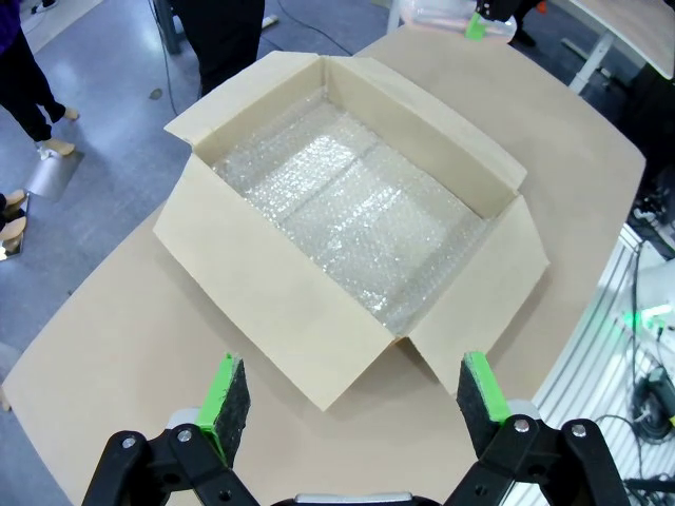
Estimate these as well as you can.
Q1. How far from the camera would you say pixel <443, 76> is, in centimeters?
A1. around 66.0 cm

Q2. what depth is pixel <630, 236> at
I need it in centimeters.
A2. around 73.2 cm

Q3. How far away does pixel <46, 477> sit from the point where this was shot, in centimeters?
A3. around 105.4 cm

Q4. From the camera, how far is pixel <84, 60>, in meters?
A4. around 1.869 m

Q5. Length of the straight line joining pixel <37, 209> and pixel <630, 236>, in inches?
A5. around 92.1 in

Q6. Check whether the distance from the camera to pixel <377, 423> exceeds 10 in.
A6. yep

